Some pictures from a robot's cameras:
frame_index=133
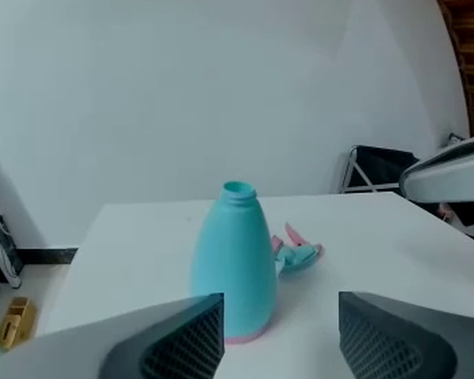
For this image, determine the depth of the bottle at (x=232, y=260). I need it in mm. 140
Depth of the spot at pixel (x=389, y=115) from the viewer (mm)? 1209
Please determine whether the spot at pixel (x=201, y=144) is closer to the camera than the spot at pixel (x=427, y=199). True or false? False
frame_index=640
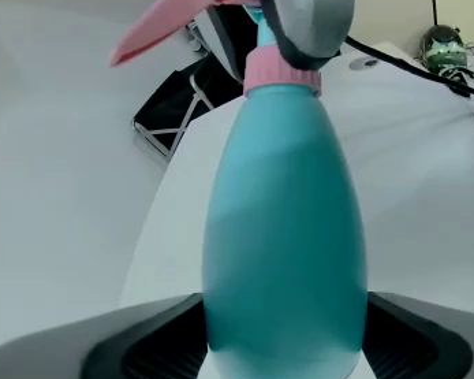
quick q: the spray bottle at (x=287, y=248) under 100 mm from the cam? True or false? True
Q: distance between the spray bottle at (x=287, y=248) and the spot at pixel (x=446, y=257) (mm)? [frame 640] 181
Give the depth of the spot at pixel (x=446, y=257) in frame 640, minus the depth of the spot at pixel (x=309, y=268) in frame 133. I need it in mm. -146
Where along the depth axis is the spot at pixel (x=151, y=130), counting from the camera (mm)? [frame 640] 1202
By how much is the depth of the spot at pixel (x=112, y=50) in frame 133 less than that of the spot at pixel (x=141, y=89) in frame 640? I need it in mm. 544
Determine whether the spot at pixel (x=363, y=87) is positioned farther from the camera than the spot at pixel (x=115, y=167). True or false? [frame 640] False
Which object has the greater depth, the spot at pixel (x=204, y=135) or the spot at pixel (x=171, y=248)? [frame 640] spot at pixel (x=204, y=135)
